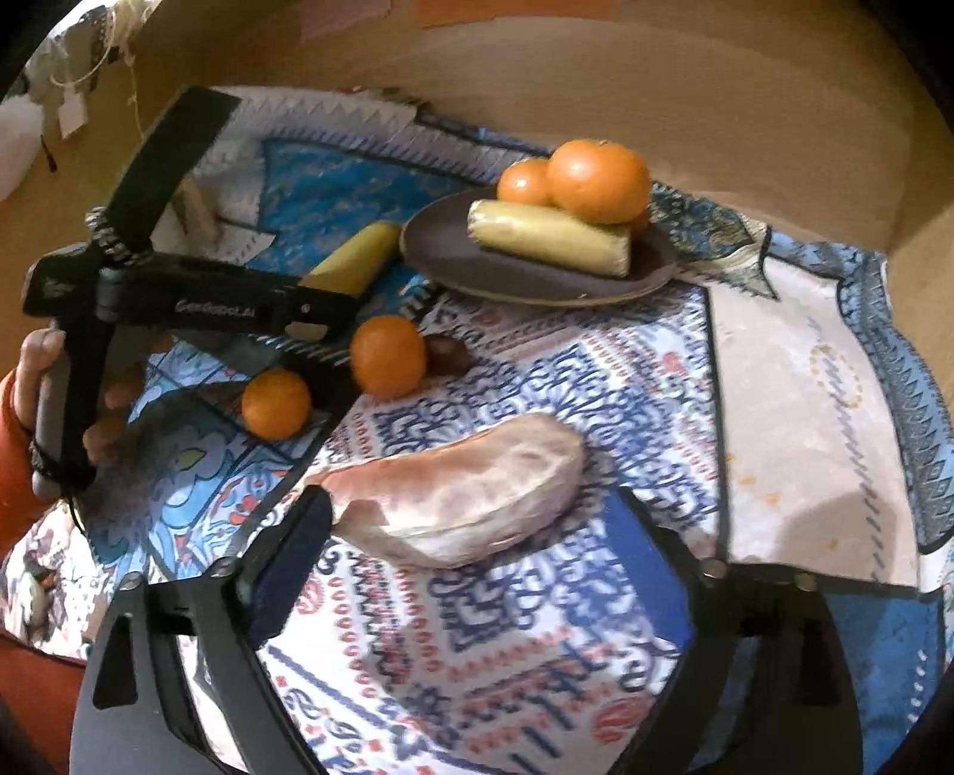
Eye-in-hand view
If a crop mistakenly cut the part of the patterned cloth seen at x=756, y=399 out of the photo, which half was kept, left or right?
Left.
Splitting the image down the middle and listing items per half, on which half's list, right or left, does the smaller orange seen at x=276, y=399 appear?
Left.
